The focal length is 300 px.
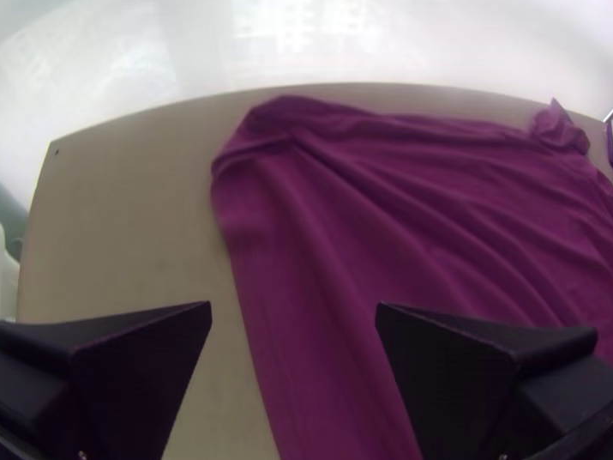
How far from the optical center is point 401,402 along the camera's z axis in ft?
0.595

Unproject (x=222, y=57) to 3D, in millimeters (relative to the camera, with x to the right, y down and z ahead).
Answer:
(-123, -259, 378)

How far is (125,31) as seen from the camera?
0.281 metres

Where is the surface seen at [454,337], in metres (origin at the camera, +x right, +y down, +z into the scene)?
(0.036, 0.026, 0.062)

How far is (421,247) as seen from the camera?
231 mm

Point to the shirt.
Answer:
(416,238)

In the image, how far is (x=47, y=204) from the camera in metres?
0.235

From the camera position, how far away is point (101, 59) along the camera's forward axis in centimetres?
30.4

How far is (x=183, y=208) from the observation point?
0.241 m

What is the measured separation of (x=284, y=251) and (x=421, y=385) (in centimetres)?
16.6

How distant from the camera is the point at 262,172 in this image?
25.8 centimetres

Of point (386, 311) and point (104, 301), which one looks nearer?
point (386, 311)

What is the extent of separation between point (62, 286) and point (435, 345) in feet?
0.960

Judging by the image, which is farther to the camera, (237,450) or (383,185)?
(383,185)

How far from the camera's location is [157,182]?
0.251m

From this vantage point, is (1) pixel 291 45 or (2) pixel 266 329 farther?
(1) pixel 291 45

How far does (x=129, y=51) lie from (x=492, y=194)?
19.81 inches

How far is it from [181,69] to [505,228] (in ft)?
1.560
